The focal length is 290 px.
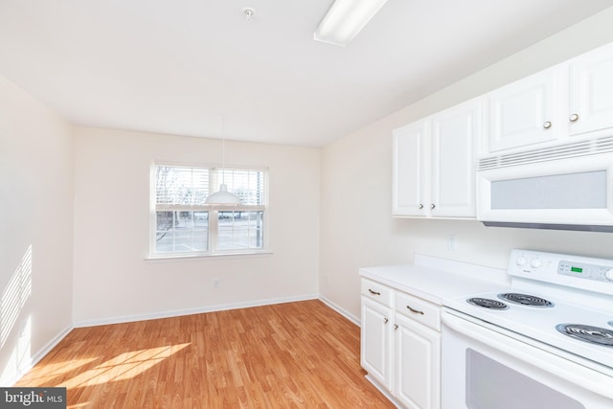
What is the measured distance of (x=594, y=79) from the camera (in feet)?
4.28

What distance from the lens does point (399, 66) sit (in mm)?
2123

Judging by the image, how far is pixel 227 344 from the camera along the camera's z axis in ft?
10.3

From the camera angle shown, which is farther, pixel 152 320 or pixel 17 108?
pixel 152 320

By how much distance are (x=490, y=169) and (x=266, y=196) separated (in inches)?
130

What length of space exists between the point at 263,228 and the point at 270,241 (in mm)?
236

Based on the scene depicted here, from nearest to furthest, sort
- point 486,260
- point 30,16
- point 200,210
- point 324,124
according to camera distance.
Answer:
point 30,16
point 486,260
point 324,124
point 200,210

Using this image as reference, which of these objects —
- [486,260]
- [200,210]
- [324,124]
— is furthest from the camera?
[200,210]

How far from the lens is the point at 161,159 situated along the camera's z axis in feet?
13.0

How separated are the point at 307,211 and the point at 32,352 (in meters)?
3.53

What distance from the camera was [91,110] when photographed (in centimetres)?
304

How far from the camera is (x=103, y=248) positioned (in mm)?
3688

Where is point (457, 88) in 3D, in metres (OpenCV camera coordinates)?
(1.24, -0.95, 2.39)

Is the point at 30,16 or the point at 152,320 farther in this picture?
the point at 152,320

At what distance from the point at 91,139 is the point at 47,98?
0.98 meters

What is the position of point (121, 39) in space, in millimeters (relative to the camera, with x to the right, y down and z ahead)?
(-1130, -1005, 1774)

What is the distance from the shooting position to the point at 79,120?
3367mm

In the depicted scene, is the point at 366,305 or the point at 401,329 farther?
the point at 366,305

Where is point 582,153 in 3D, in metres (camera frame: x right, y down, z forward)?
(1.27, -0.23, 1.34)

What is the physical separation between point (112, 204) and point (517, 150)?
4.23 m

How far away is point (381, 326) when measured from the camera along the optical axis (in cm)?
227

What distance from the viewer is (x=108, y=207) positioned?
12.2 ft

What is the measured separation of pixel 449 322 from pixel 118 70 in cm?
281
